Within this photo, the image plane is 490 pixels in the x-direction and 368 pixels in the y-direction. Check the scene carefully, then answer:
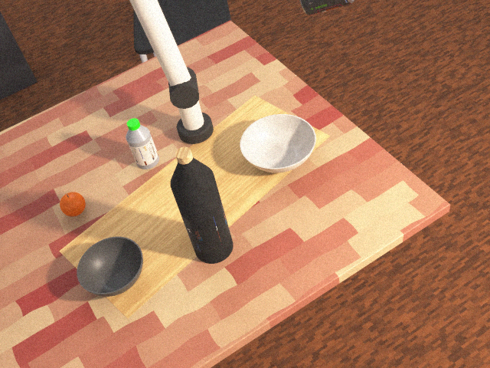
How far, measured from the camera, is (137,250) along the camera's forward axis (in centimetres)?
130.1

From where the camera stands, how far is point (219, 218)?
120.6cm

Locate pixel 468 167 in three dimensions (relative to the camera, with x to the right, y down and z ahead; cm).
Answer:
(92.8, -6.8, 244.4)

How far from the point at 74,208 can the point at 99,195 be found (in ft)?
0.283

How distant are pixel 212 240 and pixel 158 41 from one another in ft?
1.521

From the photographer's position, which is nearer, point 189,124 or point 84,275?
point 84,275

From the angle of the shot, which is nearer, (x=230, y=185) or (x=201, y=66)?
(x=230, y=185)

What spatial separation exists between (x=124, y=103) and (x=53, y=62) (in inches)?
74.56

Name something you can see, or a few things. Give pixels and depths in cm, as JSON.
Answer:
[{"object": "bottle", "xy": [142, 145], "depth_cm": 145.3}]

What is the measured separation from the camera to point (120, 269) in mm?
1319

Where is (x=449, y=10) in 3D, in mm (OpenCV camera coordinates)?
(1094, -930, 3152)

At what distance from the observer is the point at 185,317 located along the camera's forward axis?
1.221 meters

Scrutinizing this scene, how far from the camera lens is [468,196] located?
7.708ft

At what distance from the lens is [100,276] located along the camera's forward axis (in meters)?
1.313

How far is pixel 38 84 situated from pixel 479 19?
239.4 centimetres

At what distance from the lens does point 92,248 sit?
130.9cm

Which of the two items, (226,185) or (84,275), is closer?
(84,275)

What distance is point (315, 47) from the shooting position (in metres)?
3.111
